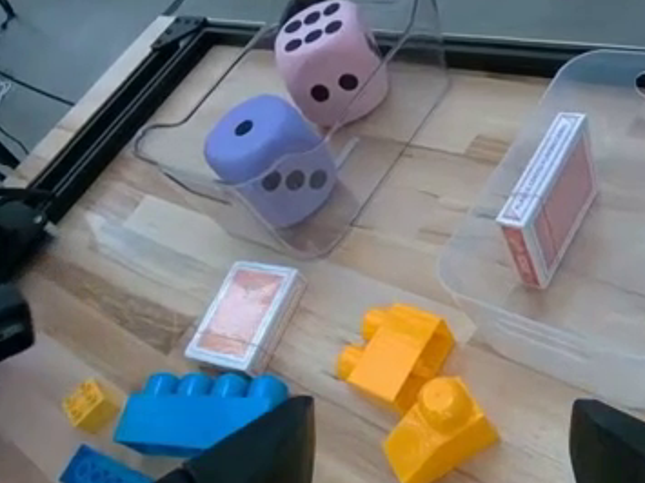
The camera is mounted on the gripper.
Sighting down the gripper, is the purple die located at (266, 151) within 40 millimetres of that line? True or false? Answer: False
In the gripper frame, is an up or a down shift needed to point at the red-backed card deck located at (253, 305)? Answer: down
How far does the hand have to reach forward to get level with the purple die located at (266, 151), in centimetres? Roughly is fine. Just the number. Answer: 37
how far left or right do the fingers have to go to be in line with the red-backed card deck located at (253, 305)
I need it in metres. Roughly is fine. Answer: left: 0.12
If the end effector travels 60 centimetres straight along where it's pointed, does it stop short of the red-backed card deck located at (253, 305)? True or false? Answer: False
